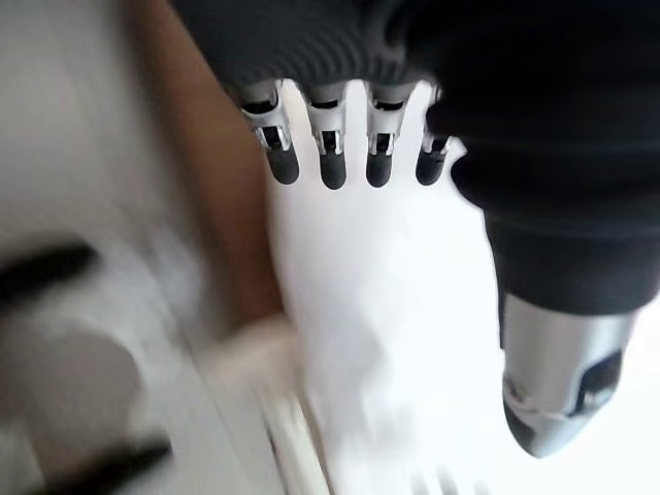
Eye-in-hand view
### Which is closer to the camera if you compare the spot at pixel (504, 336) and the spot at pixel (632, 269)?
the spot at pixel (632, 269)

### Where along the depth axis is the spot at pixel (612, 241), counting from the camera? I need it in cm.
around 6.1 cm

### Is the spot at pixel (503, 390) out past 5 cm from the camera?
yes

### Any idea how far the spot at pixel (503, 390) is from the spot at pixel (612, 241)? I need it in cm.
around 7.3 cm

